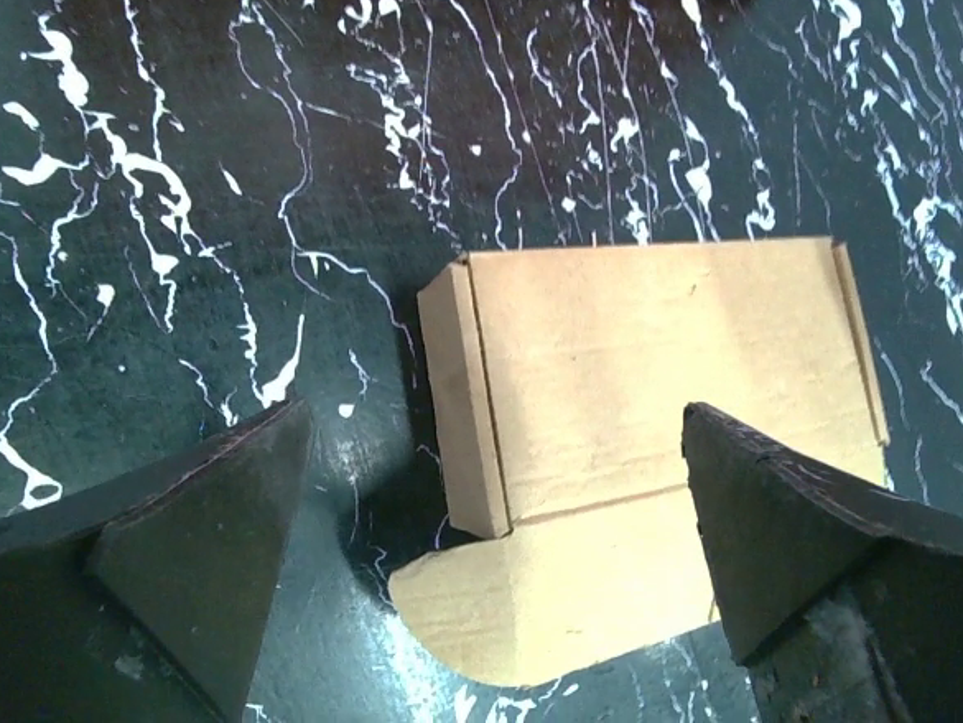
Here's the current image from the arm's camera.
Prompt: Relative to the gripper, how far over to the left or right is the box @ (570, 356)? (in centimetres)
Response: 2.5 cm right

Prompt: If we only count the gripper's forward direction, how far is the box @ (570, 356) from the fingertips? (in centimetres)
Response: about 5.6 cm

